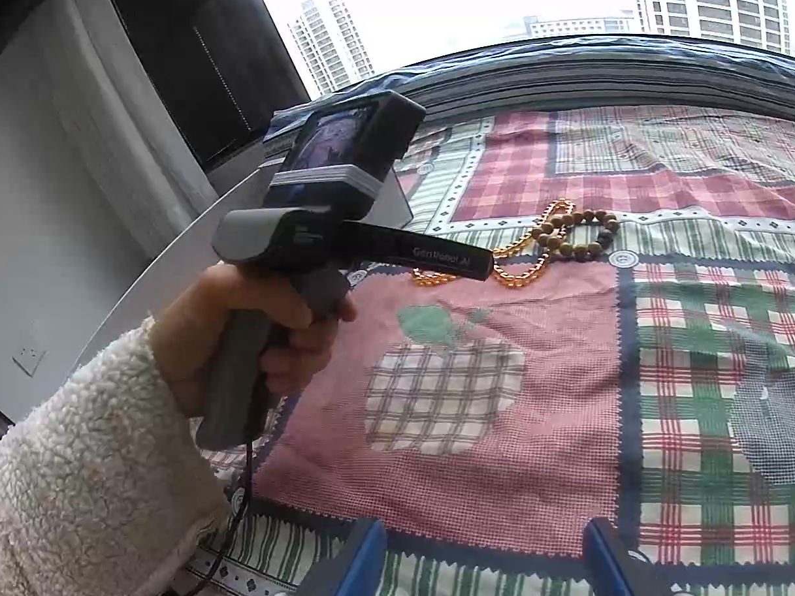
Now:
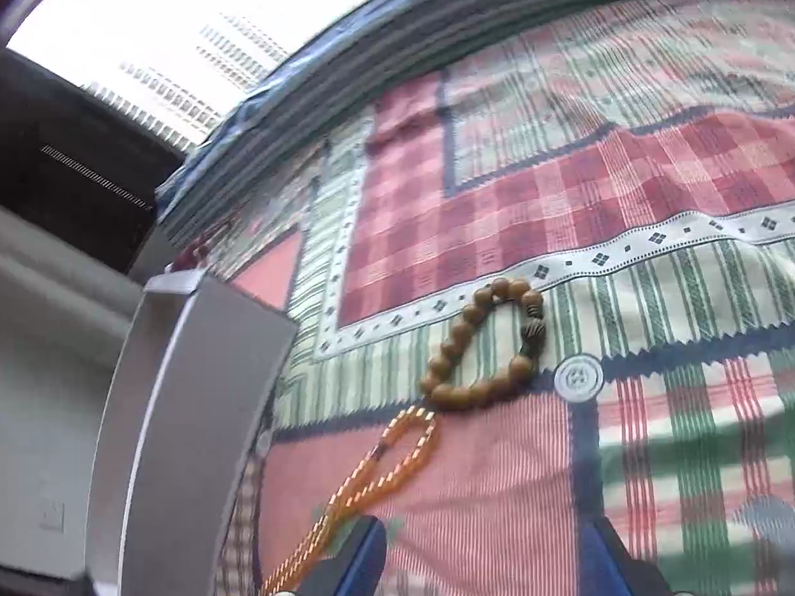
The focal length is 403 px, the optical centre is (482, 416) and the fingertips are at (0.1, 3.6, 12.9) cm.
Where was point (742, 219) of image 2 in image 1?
[727, 218]
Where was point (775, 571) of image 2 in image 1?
[744, 350]
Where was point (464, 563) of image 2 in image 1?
[535, 330]
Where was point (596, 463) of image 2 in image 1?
[632, 288]
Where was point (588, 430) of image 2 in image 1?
[628, 278]
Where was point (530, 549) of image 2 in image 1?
[586, 324]
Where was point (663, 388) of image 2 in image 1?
[672, 269]
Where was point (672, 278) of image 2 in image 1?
[683, 230]
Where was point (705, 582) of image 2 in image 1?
[701, 345]
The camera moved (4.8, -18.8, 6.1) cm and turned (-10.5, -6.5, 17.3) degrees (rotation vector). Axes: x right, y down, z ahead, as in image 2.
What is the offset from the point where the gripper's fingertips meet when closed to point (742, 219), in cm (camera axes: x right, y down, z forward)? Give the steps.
In image 1: (727, 218)
Lens distortion: too large to triangulate
Depth by eye ≈ 15.6 cm
Right of the camera ≈ 13.4 cm
Down from the camera ≈ -10.1 cm
From the fingertips = (right, down, depth) − fingertips = (13.4, -10.1, 15.6) − (0.1, 3.6, 12.9) = (13.3, -13.7, 2.7) cm
Between the fingers? no
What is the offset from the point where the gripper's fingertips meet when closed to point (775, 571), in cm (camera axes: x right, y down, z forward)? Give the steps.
In image 1: (744, 350)
Lens distortion: too large to triangulate
Depth by eye ≈ 11.8 cm
Right of the camera ≈ 11.5 cm
Down from the camera ≈ 6.1 cm
From the fingertips = (right, down, depth) − fingertips = (11.5, 6.1, 11.8) − (0.1, 3.6, 12.9) = (11.4, 2.5, -1.1) cm
Between the fingers? no
